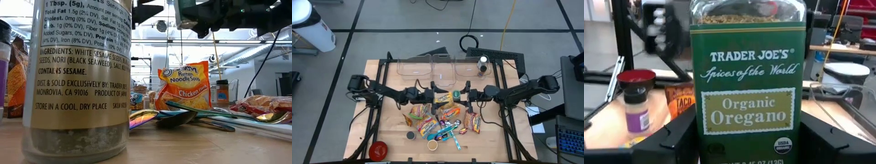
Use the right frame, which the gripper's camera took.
**Question:** Quick one: depth of the small spice bottle at [637, 109]?
**Answer:** ~37.9 cm

**Question:** In this image, is the jar at [748, 89] over 15 cm away from the camera? Yes or no?
**Answer:** No

**Question:** For this image, determine the depth of point [650, 14].
**Answer:** ~19.7 cm

